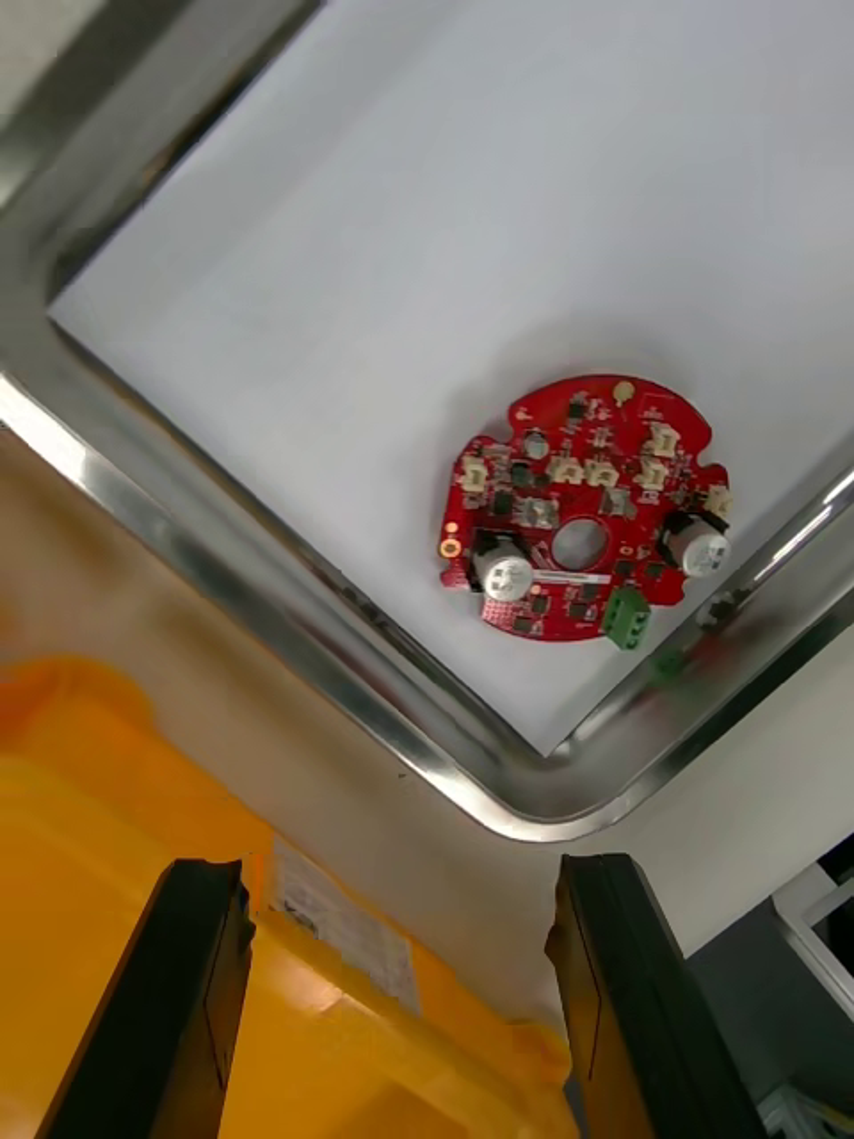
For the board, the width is 8.9 cm.
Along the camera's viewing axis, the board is 21.8 cm out.
